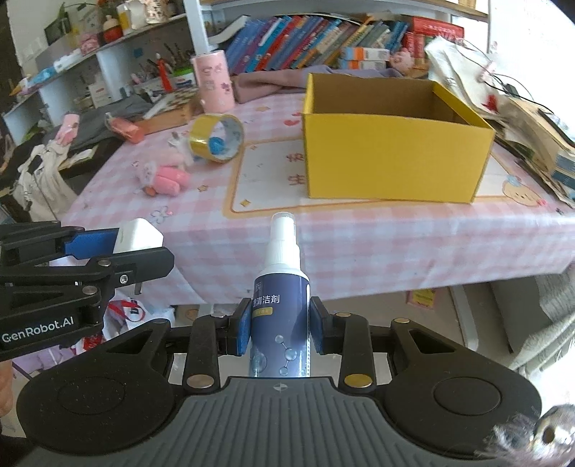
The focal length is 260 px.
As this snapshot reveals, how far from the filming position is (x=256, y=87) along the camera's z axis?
2.152 feet

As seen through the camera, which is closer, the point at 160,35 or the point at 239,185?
the point at 239,185

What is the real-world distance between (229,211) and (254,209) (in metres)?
0.033

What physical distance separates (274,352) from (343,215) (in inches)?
9.27

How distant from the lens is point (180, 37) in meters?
0.787

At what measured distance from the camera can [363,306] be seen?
3.354ft

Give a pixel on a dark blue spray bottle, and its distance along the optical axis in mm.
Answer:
(280,309), 120 mm

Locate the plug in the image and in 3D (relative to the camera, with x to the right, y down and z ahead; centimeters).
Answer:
(138, 235), at (-8.3, -0.2, 14.4)

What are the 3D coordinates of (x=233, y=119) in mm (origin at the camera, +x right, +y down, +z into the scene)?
(-74, -195, 405)

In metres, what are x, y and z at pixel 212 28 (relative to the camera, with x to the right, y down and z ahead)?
(-0.233, -0.750, 0.720)

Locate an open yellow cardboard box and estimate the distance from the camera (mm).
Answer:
(392,140), 262 mm

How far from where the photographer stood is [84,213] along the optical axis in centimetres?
40.5

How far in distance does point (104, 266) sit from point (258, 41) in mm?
851

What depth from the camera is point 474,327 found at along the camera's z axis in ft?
2.703

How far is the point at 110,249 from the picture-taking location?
152mm

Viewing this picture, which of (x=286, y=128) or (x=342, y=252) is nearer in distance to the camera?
(x=342, y=252)

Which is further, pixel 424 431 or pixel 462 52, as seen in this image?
pixel 462 52

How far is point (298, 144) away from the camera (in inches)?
17.77

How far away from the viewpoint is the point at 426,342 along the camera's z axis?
0.070 m

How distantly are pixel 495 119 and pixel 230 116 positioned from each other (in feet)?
1.949
